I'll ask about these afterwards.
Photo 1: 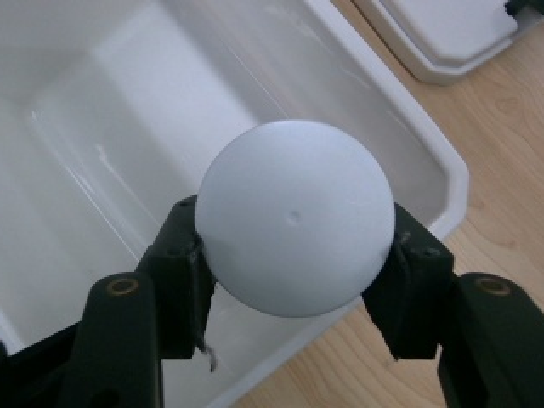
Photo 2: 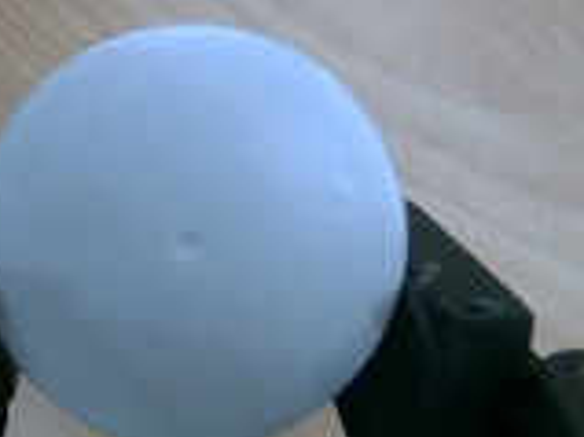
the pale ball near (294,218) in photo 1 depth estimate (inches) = 3.2
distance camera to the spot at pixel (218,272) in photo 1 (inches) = 3.3
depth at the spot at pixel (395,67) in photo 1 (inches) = 10.3
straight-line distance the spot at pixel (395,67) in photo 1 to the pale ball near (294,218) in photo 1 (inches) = 8.7
